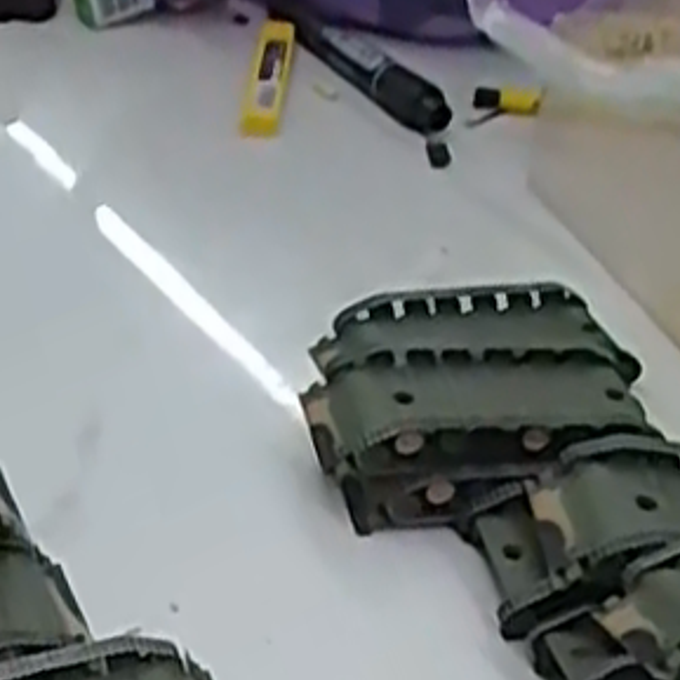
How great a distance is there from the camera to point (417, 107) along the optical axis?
60.2cm

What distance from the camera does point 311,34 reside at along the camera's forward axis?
652 millimetres

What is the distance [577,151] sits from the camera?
1.863 feet

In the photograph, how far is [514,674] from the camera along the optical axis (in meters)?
0.351

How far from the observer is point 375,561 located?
1.257 ft

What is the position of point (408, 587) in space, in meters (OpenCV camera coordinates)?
(0.018, 0.067, 0.376)

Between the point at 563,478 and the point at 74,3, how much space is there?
0.408 m

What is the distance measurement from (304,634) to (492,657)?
4.9 centimetres

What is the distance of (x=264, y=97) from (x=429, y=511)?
261mm

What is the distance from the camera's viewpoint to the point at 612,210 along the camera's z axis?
0.538 m

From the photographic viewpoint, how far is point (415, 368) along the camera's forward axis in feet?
1.360

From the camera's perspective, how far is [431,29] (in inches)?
27.17

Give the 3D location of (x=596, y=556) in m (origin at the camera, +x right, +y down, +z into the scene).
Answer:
(0.064, 0.054, 0.348)

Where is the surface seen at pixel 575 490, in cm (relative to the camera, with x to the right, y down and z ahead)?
(6.2, 4.0, 37.0)

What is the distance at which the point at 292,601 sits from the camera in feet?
1.216
